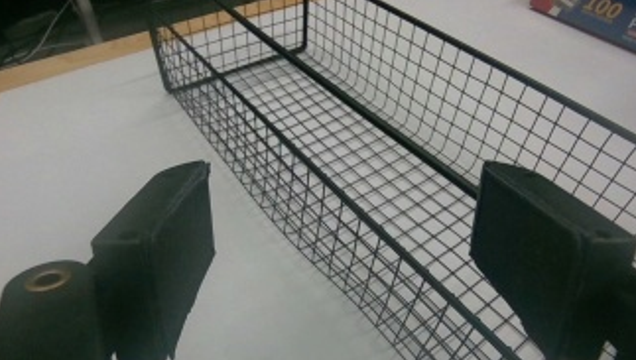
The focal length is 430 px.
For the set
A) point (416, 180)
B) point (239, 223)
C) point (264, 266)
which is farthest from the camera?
point (416, 180)

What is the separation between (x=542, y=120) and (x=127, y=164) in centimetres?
33.5

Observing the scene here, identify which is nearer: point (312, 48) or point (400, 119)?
point (400, 119)

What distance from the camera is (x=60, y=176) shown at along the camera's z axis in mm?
298

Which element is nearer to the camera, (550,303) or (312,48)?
(550,303)

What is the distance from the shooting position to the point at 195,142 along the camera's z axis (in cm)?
32.8

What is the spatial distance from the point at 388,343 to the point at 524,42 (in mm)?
386

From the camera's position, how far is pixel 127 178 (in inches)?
11.74

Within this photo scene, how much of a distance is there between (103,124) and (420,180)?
249 millimetres

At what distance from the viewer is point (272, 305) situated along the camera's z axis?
0.232 meters

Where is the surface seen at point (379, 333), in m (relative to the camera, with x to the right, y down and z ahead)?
(0.032, 0.081, 0.222)

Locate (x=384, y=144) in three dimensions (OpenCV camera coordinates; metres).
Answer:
(0.051, -0.027, 0.331)

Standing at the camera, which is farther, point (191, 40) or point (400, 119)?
point (191, 40)

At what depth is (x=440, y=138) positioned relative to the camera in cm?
34.0

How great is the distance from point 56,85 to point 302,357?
1.076 feet

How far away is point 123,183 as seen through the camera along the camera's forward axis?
29.4 centimetres

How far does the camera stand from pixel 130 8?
2.010m

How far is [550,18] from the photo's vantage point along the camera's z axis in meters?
0.510

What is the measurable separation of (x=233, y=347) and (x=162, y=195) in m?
0.153

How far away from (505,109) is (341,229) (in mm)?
201

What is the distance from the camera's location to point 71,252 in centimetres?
25.2

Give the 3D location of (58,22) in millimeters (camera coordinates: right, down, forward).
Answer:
(-1100, -665, 1832)

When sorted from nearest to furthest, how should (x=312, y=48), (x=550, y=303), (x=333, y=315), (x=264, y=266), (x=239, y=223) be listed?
(x=550, y=303) → (x=333, y=315) → (x=264, y=266) → (x=239, y=223) → (x=312, y=48)
